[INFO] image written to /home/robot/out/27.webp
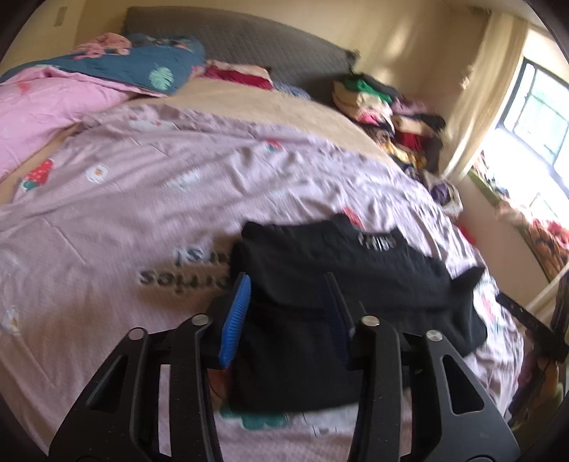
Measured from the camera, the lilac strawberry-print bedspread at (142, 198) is 0.23 m away.
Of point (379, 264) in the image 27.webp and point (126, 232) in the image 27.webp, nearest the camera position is point (126, 232) in the image 27.webp.
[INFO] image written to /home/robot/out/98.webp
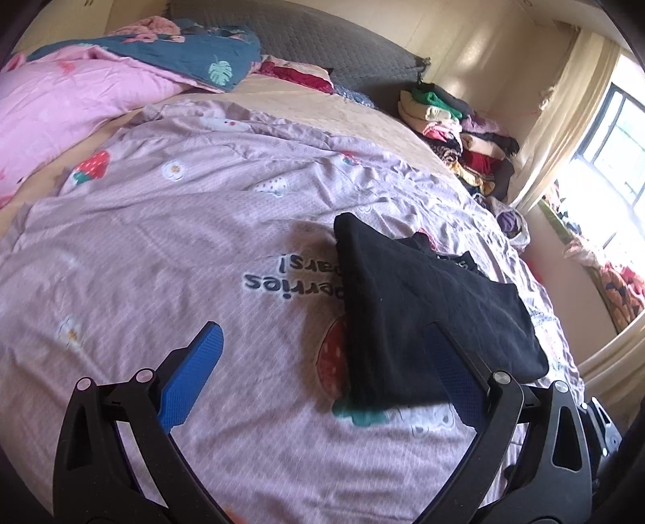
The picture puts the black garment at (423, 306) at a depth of 0.26 m.
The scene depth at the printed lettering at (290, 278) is 0.25 m.
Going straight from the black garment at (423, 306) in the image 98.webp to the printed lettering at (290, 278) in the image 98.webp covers 0.15 m.
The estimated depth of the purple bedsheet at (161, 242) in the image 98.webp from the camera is 0.21 m.
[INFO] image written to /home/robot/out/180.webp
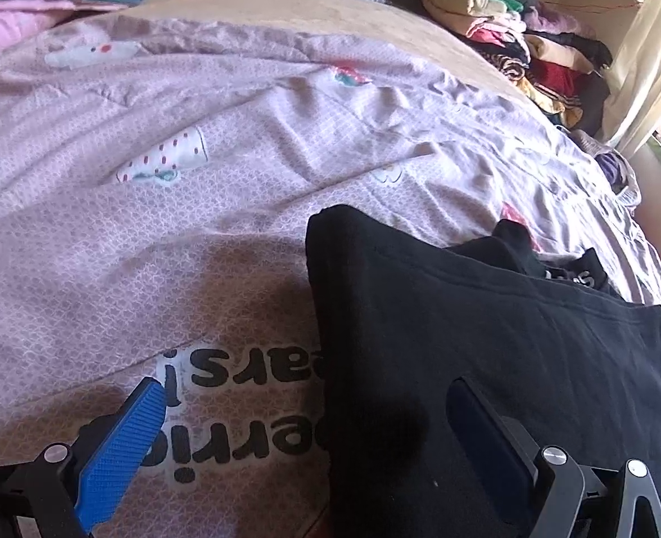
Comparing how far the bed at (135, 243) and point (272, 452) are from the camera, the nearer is point (272, 452).
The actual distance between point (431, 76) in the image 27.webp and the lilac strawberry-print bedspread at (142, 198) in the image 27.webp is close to 2.94 m.
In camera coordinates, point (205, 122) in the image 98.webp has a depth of 0.37 m.
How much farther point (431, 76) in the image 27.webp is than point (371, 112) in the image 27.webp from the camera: 0.28 m.
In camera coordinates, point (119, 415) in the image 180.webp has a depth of 0.08 m.
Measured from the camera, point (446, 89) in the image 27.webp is 1.45 m away.
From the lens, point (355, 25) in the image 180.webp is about 0.68 m away.
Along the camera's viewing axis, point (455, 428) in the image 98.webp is 0.19 m out.
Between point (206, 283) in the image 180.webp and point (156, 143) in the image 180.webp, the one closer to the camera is point (206, 283) in the image 180.webp.
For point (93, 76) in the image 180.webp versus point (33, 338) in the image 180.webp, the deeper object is point (93, 76) in the image 180.webp.
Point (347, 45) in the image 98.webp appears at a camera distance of 1.34 m.
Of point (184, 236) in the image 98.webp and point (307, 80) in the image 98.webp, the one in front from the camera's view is point (184, 236) in the image 98.webp.
